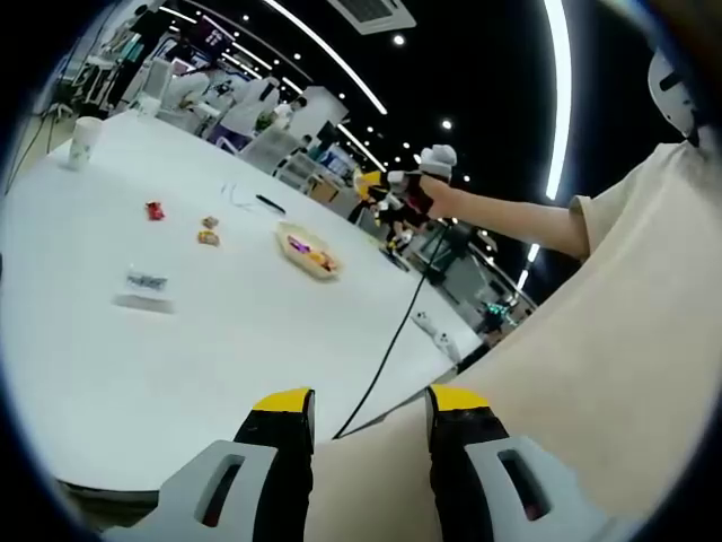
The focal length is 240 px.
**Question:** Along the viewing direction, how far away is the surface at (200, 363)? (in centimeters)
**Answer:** 19.0 cm.

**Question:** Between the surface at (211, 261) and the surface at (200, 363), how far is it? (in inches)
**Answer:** 7.4 in.

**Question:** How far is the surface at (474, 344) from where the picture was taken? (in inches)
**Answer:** 53.5 in.

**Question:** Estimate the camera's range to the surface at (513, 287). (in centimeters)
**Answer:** 460.1 cm.

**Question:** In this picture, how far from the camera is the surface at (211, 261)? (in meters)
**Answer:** 0.320 m.

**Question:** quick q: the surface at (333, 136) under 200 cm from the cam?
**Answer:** No.

